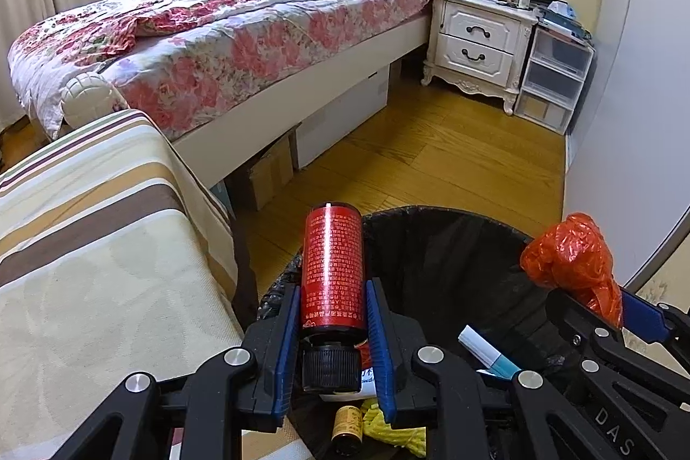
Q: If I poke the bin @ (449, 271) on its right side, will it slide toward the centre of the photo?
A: Yes
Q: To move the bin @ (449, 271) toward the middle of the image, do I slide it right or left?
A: Left
